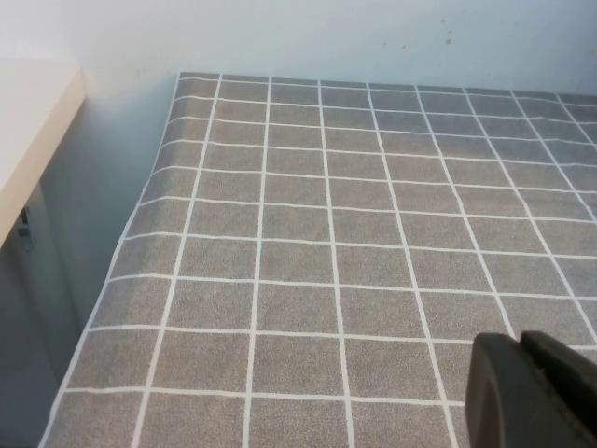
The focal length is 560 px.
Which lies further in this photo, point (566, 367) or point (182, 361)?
point (182, 361)

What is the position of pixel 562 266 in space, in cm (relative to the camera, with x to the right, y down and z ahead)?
(19.3, 2.5, 41.0)

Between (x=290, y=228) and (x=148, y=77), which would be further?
(x=148, y=77)

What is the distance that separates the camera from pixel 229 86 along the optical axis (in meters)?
0.60

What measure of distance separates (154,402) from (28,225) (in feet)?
1.42

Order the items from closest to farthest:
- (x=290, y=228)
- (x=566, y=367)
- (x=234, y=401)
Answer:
(x=566, y=367) < (x=234, y=401) < (x=290, y=228)

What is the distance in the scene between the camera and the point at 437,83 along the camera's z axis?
61.4 cm

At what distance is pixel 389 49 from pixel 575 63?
0.20 m

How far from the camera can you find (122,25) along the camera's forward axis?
56.6 centimetres

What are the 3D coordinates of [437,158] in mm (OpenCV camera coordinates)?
(132, -68, 526)

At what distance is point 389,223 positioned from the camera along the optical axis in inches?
17.37

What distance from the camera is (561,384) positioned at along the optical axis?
0.297 ft

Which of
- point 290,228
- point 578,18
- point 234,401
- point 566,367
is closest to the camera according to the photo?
point 566,367

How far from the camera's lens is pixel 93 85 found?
1.988ft

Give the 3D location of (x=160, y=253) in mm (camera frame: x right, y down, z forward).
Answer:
(-92, 15, 385)

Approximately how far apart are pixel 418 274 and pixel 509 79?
330 mm

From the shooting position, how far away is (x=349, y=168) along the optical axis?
50.1cm

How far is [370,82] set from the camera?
0.62 metres

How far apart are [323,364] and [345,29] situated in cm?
38.1

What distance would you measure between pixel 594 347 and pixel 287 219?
0.722 ft

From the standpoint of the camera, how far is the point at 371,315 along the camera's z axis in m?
0.36

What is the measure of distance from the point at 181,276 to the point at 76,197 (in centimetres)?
38.8

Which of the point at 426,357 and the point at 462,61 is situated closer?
the point at 426,357
